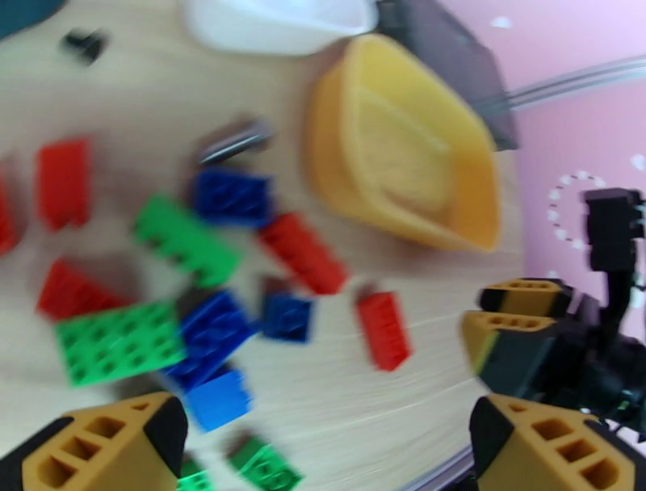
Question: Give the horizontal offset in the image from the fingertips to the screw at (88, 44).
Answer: 15.3 centimetres to the left.

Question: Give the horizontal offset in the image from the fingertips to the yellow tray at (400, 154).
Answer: 7.7 centimetres to the right.

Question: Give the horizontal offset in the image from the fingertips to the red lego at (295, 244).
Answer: 2.1 centimetres to the left.

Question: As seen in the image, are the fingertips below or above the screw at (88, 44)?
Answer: Below.

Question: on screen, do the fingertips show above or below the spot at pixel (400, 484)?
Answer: Above.

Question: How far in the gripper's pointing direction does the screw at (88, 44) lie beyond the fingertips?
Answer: 12.6 centimetres.

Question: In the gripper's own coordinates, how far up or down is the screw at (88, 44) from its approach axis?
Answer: 13.8 centimetres up.

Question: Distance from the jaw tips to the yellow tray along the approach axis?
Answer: 28.9 centimetres.

